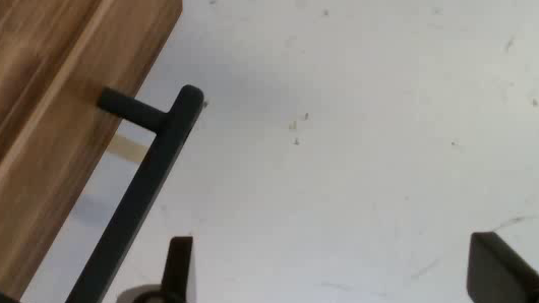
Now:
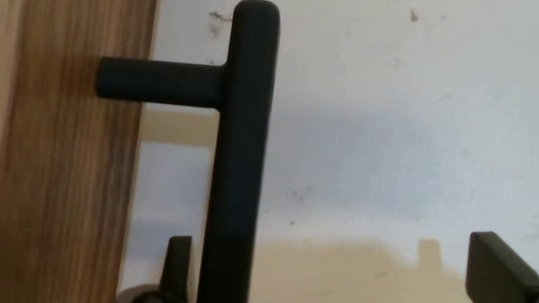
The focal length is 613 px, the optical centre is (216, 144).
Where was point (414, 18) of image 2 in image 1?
[296, 143]
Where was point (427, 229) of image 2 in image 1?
[264, 261]
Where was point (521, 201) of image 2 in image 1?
[320, 262]
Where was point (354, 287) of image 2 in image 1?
[211, 282]
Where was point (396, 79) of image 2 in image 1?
[275, 173]
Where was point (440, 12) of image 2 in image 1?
[312, 145]
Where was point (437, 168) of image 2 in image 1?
[282, 229]
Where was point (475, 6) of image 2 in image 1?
[331, 148]
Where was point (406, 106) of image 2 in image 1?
[276, 189]
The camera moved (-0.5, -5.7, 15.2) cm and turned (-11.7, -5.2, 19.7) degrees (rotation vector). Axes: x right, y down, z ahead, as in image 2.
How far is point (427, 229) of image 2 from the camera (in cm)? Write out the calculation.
Same point in image 1: (264, 261)
Lens distortion: small
Without the rotation = (264, 261) rotated by (11.7, 5.2, -19.7) degrees = (334, 105)
Disparity in y = 105 - 229 = -124 px
Pixels from centre = 105 - 144 = -39 px
Depth = (focal length * move down - pixels from centre * move ahead) / disparity = (613 * (-5.7) - (-39) * 15.2) / (-124) = (-3494.1 - (-592.8)) / (-124) = -2901.3 / (-124) = 23.4 cm
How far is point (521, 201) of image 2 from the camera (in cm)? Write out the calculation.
Same point in image 1: (320, 262)
Lens distortion: small
Without the rotation = (320, 262) rotated by (11.7, 5.2, -19.7) degrees = (389, 87)
Disparity in x = 389 - 521 = -132 px
Pixels from centre = 389 - 216 = 173 px
Depth = (focal length * move right - pixels from centre * move ahead) / disparity = (613 * (-0.5) - 173 * 15.2) / (-132) = (-306.5 - 2629.6) / (-132) = -2936.1 / (-132) = 22.2 cm
